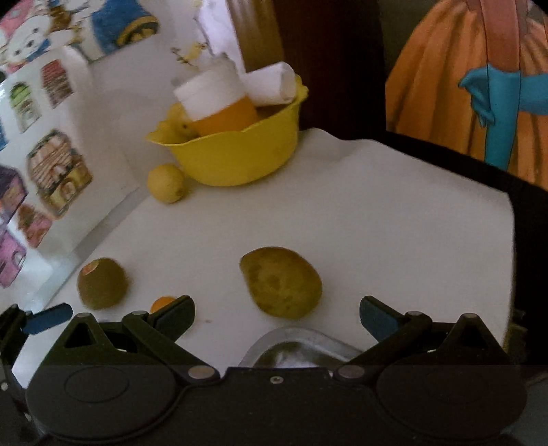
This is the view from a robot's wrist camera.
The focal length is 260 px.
Tell me the distance between the camera and the lemon at column 166, row 180. (in cm) Tell me briefly.
Answer:
Depth: 31.2 cm.
distance from camera to the large olive-green fruit at column 284, row 285? (in cm) Tell me briefly.
Answer:
Depth: 17.3 cm.
How wide does the hand have to open to take the large olive-green fruit at column 284, row 285? (in cm) Tell me briefly.
Answer:
The large olive-green fruit at column 284, row 285: about 5.0 cm.
